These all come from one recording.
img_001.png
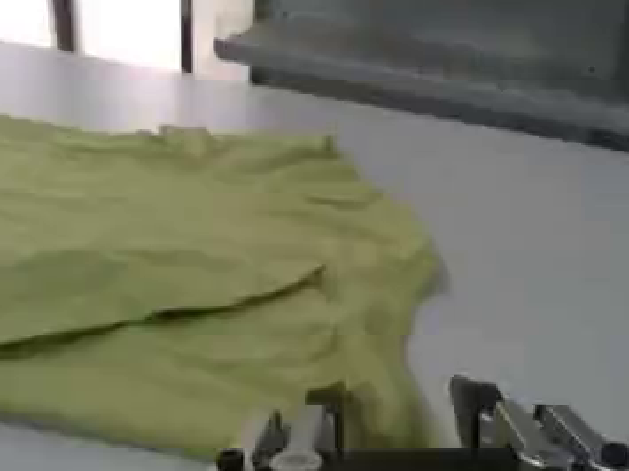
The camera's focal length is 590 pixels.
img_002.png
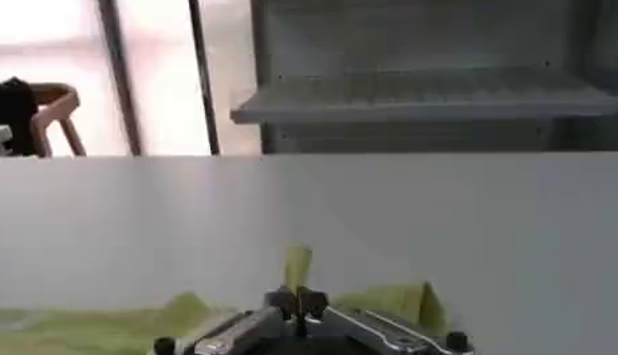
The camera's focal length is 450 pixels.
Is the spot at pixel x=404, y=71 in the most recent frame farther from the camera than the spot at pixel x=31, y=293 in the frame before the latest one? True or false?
True

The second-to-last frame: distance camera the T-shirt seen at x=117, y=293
29.1 centimetres

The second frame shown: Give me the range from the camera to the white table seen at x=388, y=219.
40.3 centimetres

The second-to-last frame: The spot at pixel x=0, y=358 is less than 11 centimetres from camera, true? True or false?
False

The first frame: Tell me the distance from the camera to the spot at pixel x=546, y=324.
31.1 centimetres

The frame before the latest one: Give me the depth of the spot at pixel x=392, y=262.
34.6 centimetres

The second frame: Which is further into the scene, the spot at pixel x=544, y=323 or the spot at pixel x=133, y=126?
The spot at pixel x=133, y=126

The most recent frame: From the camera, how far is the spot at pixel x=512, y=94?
109.4 centimetres

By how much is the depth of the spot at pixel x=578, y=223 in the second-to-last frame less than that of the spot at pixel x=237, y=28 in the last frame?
122.3 centimetres

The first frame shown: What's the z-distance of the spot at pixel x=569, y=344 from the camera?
29.5 centimetres

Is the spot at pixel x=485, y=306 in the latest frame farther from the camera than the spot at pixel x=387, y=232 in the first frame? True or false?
False

